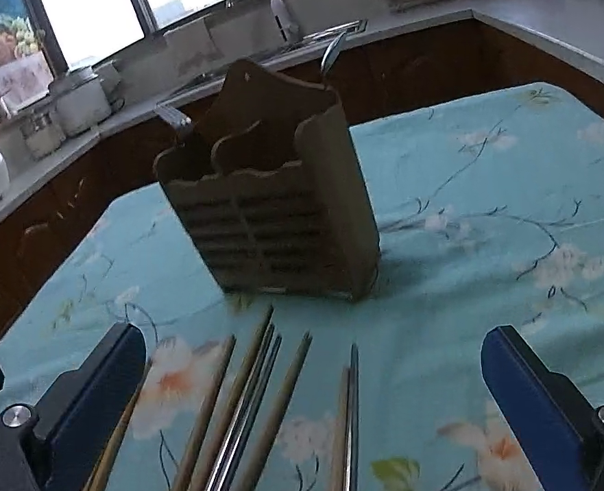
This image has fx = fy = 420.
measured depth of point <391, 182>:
443 millimeters
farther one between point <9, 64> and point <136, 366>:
Point <9, 64>
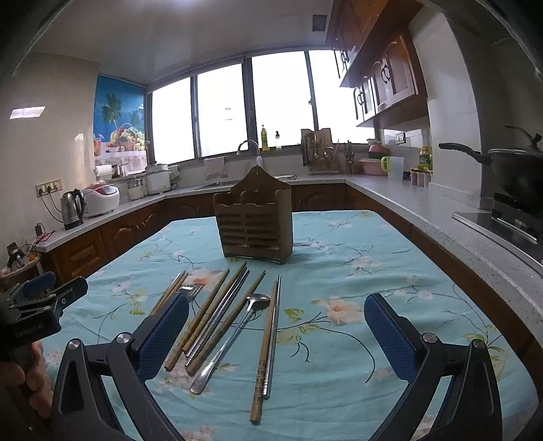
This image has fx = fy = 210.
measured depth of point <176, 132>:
2058 millimeters
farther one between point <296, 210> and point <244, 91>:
Point <244, 91>
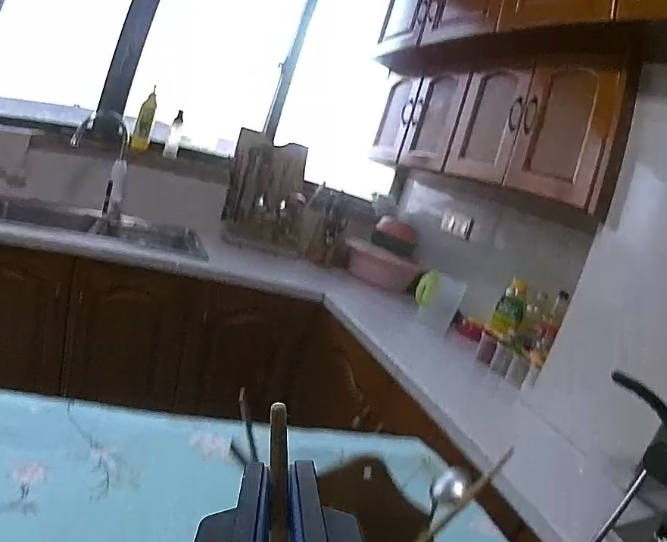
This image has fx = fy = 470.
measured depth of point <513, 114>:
1182 millimeters
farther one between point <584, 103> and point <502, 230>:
Point <502, 230>
